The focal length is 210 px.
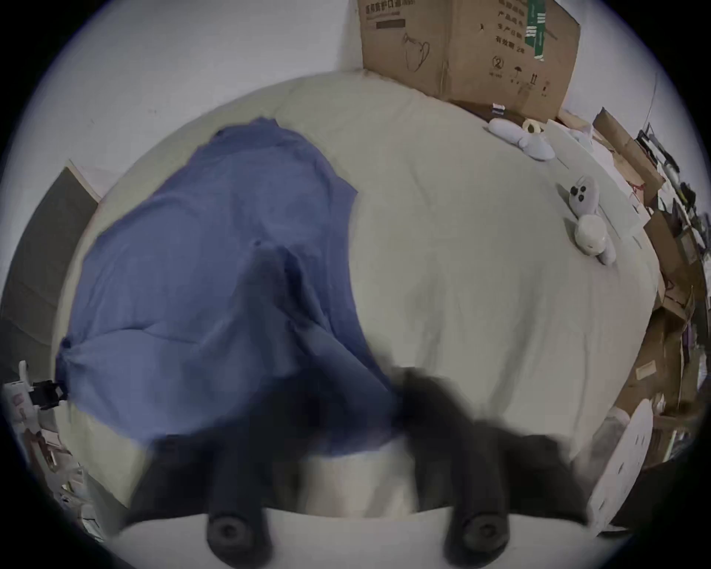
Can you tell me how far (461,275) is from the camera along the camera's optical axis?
14.1 centimetres

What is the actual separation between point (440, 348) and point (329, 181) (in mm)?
175

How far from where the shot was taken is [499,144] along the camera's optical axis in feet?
0.77

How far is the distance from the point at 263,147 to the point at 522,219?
1.093ft

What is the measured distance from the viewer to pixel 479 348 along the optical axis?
0.12 m

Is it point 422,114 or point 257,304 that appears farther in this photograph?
point 422,114

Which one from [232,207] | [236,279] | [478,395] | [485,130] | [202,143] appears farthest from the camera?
[202,143]

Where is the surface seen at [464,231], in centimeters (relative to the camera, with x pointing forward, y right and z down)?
(15.9, 9.2, -4.5)

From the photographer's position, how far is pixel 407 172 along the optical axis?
0.642 feet

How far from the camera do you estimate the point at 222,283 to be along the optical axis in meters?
0.14

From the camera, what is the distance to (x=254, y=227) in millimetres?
170

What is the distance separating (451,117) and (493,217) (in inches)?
10.44

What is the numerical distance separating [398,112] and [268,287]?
0.36m

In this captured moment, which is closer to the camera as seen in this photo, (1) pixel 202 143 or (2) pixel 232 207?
(2) pixel 232 207

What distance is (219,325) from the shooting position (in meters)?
0.12

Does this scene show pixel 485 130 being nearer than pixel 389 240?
No

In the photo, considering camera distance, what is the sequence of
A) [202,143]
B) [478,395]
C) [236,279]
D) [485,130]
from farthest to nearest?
[202,143] → [485,130] → [236,279] → [478,395]

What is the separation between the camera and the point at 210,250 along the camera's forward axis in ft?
0.54

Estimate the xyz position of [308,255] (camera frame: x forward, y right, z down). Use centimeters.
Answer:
(15.1, -3.5, -2.2)

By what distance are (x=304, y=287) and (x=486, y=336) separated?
12.4 centimetres

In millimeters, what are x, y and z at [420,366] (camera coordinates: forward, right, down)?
(116, 39, 49)

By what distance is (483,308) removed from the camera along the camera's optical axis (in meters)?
0.13

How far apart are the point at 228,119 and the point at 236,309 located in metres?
0.56
